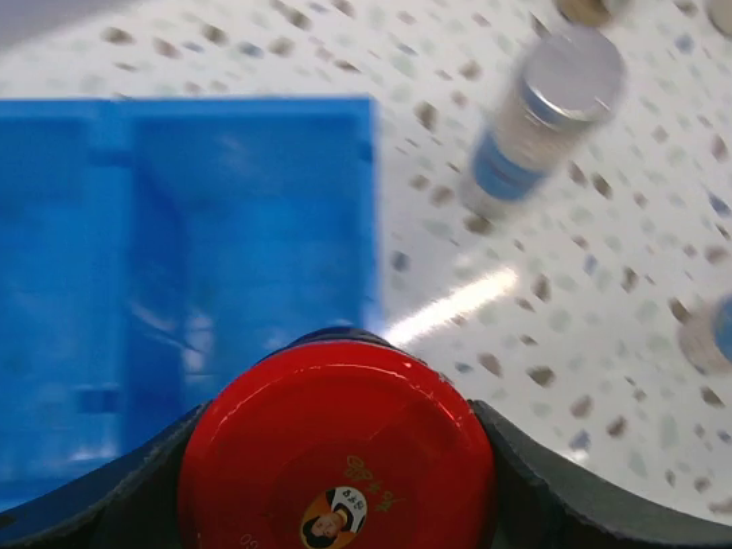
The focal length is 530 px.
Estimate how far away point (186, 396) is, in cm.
36.6
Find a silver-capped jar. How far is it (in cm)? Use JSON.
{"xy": [567, 85], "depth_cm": 26.8}
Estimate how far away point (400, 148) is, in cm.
41.4
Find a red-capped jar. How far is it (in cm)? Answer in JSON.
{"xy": [337, 493], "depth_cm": 10.5}
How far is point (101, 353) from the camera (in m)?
0.27
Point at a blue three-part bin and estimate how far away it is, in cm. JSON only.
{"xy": [133, 246], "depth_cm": 30.3}
